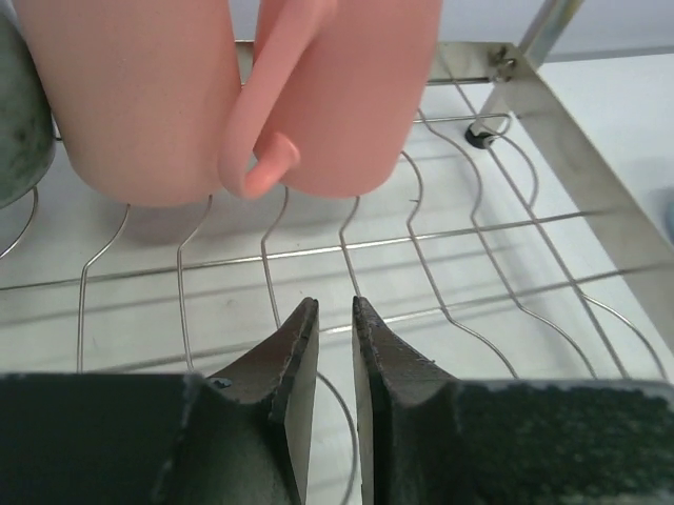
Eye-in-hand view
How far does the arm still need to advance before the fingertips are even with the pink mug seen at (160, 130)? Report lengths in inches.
Around 2 in forward.
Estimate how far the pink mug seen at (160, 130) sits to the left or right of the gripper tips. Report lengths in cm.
7 cm left, more or less.
